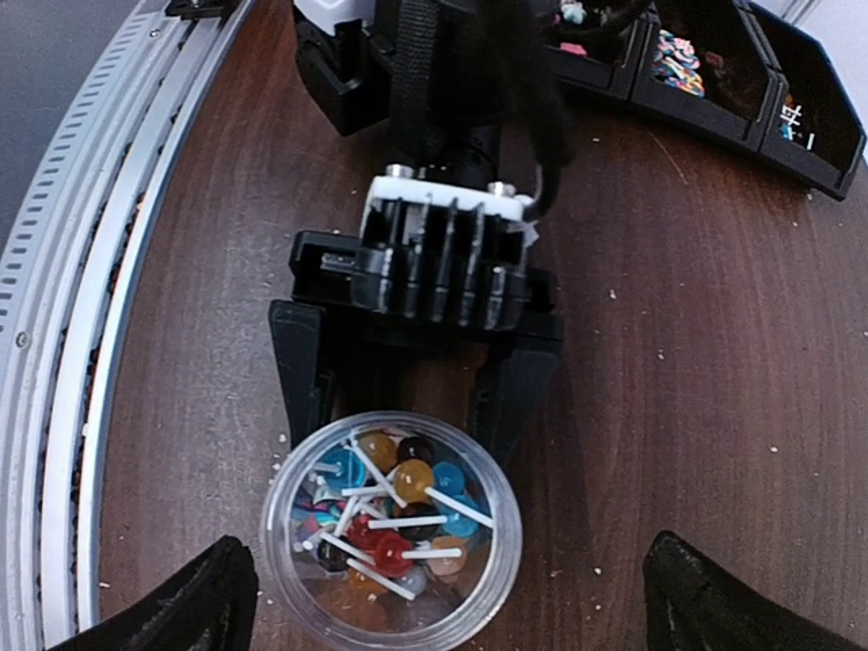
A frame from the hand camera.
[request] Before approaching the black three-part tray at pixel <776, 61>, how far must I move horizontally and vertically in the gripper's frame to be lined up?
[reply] Right 26.9 centimetres, up 17.6 centimetres.
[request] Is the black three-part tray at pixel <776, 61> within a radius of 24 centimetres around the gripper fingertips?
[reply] No.
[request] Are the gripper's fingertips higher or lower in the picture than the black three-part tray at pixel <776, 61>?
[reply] Lower.
